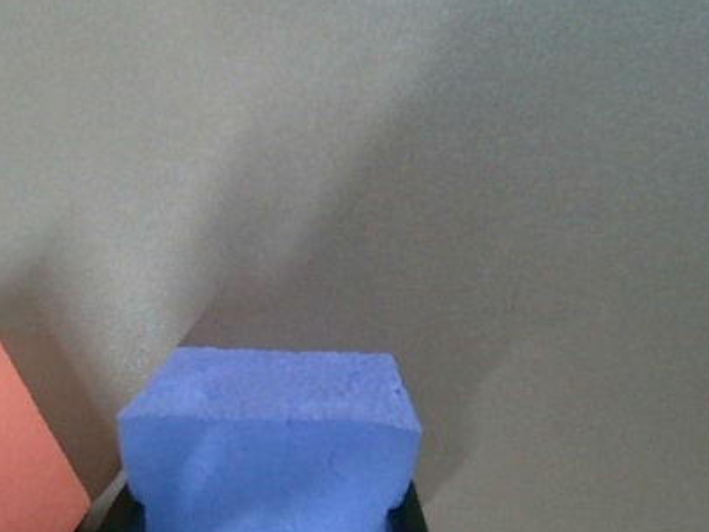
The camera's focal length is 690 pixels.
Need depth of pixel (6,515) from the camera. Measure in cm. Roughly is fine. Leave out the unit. 16
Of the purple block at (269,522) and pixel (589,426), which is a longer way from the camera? pixel (589,426)
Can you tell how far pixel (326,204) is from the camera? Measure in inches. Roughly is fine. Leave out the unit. 7
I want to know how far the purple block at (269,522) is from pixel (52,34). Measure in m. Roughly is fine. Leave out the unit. 0.14
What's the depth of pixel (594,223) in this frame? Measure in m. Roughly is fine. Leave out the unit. 0.19
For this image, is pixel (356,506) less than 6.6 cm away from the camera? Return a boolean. false
